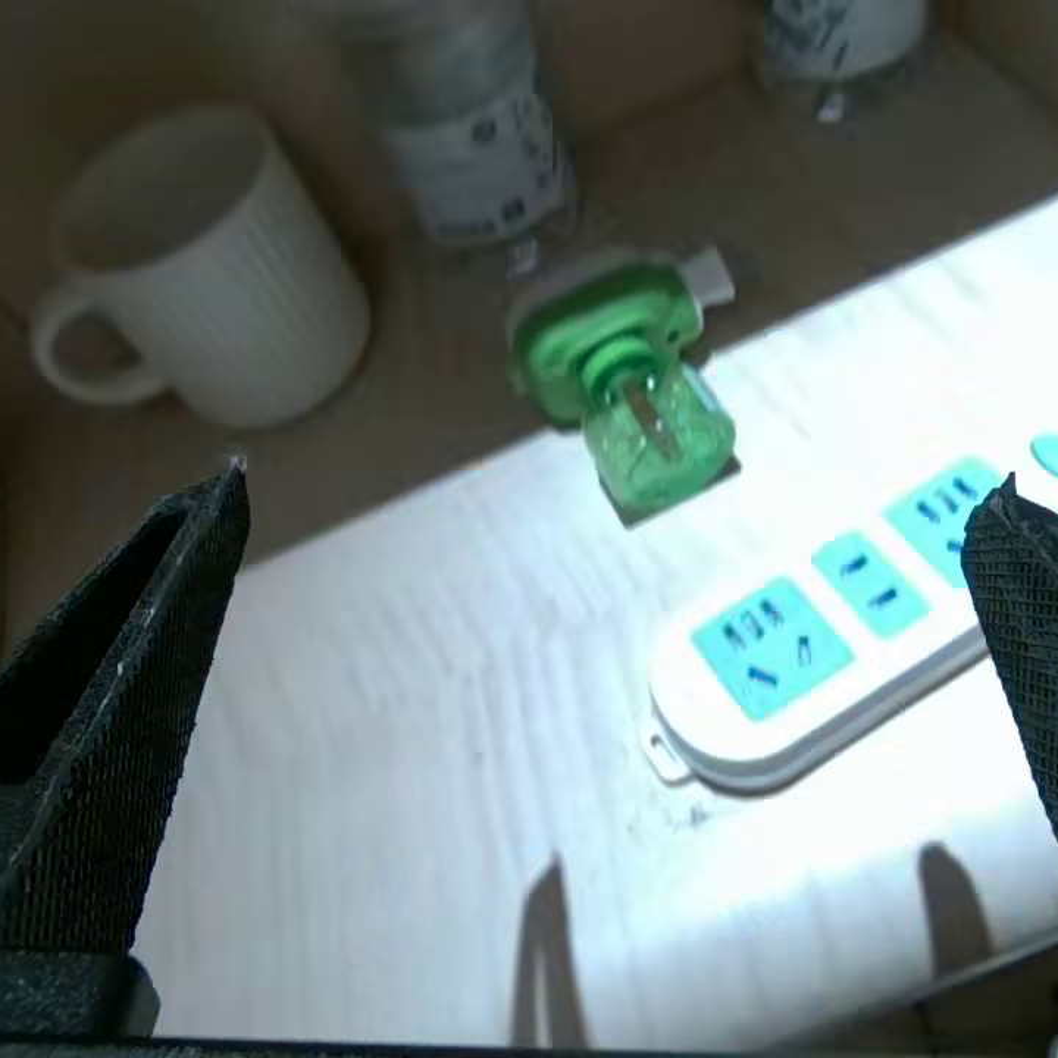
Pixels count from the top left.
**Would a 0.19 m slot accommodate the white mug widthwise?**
yes

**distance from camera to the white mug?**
0.332 m

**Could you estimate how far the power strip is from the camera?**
0.259 m

